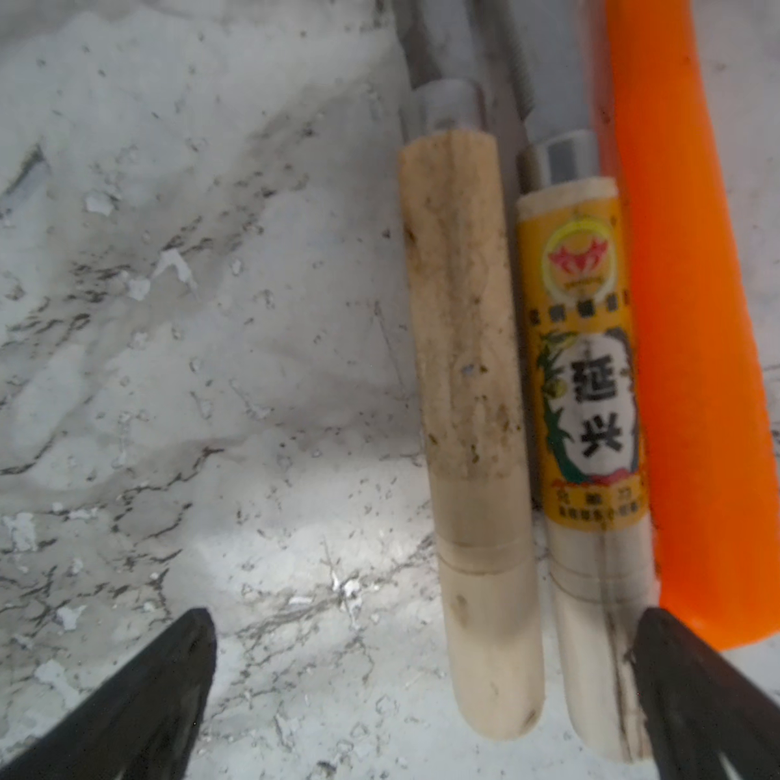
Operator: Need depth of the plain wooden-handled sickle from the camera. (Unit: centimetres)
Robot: 8.3 centimeters
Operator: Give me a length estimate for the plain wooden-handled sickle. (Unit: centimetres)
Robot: 13.6 centimeters
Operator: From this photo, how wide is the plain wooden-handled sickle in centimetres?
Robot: 2.1 centimeters
